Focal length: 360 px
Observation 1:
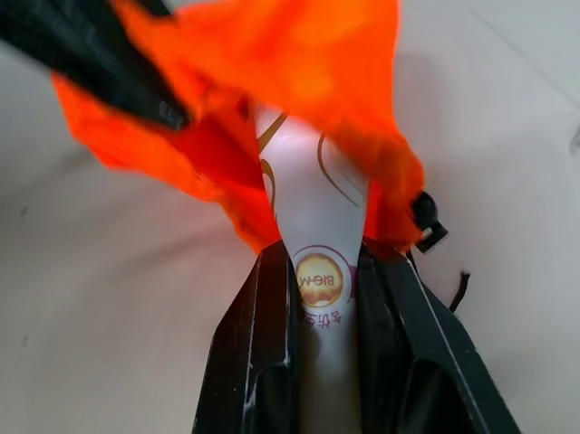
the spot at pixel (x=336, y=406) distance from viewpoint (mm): 66
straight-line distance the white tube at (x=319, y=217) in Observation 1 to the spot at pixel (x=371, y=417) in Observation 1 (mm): 37
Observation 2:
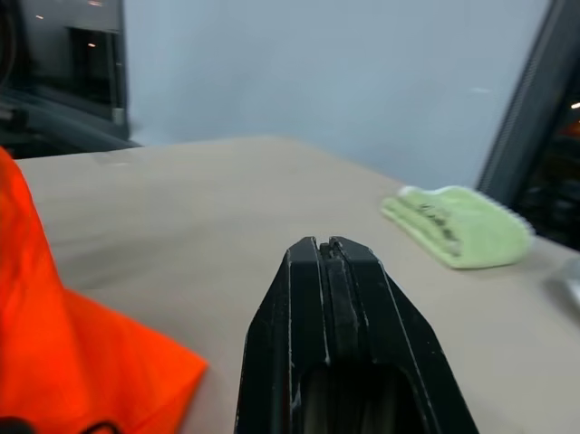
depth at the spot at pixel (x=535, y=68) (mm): 614
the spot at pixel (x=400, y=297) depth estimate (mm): 68
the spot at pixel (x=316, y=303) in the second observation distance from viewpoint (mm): 66
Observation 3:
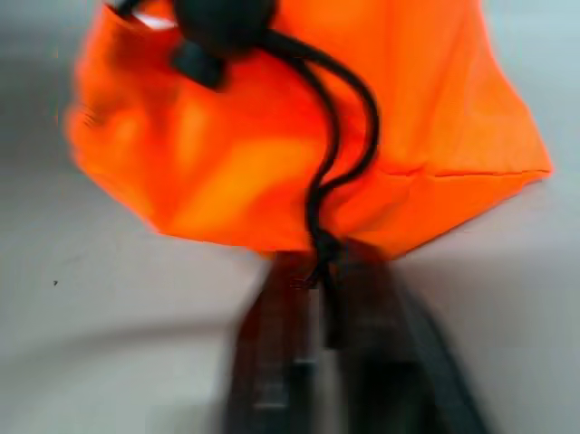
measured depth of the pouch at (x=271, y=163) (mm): 84
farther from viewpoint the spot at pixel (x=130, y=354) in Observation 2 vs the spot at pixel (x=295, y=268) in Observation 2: spot at pixel (x=130, y=354) in Observation 2
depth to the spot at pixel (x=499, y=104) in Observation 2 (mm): 661
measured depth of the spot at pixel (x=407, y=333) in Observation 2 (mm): 62
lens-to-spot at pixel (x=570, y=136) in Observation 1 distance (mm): 190
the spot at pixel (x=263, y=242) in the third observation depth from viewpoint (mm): 91
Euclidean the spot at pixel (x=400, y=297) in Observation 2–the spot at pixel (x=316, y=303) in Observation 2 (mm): 16
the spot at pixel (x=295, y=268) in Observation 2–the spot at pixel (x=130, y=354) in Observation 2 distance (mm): 171
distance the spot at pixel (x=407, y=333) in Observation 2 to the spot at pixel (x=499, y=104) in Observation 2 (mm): 748
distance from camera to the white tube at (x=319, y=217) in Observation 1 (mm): 73
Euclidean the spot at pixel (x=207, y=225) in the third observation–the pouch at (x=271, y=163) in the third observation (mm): 22
